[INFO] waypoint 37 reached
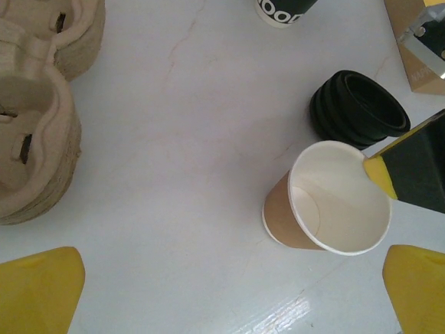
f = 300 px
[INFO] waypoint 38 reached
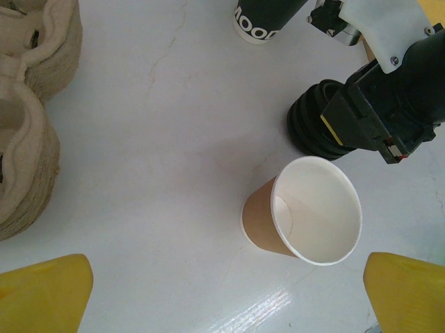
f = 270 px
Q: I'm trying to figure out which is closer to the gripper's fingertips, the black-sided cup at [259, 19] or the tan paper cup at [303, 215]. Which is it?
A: the tan paper cup
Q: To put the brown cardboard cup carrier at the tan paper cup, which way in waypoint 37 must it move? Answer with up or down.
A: down
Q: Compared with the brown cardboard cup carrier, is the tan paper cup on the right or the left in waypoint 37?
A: right
